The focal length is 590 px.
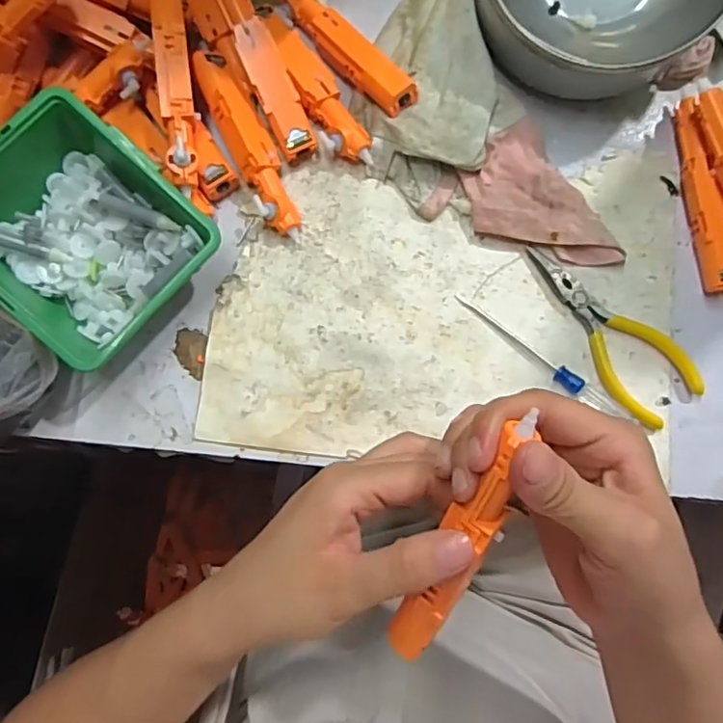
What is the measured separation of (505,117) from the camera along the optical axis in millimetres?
361

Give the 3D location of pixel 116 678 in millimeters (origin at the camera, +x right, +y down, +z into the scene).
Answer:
(-114, 147, 272)

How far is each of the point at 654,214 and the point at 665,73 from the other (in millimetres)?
91

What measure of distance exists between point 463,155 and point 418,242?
0.057 metres

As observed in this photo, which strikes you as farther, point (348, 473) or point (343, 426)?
point (343, 426)

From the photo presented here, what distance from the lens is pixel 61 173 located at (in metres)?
0.353

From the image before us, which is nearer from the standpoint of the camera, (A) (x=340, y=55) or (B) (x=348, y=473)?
(B) (x=348, y=473)

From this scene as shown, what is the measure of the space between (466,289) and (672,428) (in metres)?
0.146

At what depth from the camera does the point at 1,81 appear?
1.186ft

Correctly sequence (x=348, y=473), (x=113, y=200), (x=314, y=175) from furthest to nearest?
(x=314, y=175)
(x=113, y=200)
(x=348, y=473)

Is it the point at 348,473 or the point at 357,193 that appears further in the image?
the point at 357,193

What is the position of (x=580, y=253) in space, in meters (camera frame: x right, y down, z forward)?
(0.133, -0.066, 0.357)

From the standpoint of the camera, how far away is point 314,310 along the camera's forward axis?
14.27 inches

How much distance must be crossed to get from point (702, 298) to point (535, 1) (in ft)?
0.670

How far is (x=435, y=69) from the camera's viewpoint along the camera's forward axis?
366mm

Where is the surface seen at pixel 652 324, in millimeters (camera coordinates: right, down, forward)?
(176, -22, 355)

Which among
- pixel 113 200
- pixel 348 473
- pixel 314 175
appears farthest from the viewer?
pixel 314 175

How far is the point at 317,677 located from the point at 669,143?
0.402 m

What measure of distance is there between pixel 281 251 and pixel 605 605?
0.261m

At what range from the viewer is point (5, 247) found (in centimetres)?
34.8

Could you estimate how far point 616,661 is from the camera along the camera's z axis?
0.257m

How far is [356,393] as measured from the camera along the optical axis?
353 millimetres

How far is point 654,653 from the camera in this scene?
23.2 cm
